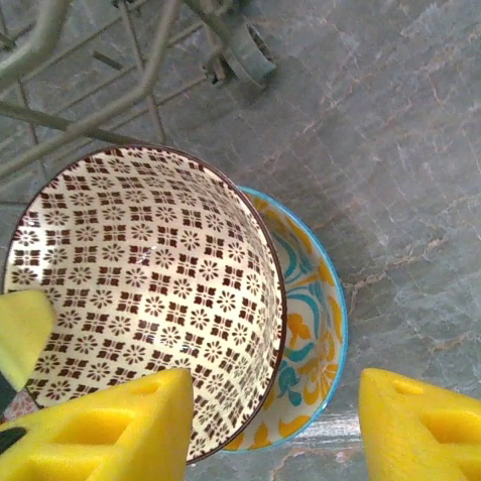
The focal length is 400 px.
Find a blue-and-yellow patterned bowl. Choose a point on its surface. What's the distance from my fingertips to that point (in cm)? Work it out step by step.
Where the fingertips would meet: at (276, 387), depth ≈ 9.3 cm
Blue-and-yellow patterned bowl: at (310, 372), depth ≈ 18.3 cm
Forward = object depth − fingertip depth = 18.3 − 9.3 = 9.0 cm
Right of the fingertips ≈ 1.6 cm
Down from the fingertips ≈ 2.7 cm
Straight-line distance = √(forward² + right² + down²) = √(9.0² + 1.6² + 2.7²) = 9.5 cm
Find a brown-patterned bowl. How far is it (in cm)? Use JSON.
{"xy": [151, 256], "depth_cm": 18.1}
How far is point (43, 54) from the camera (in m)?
0.098
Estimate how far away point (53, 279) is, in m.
0.166
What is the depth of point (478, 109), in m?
0.185
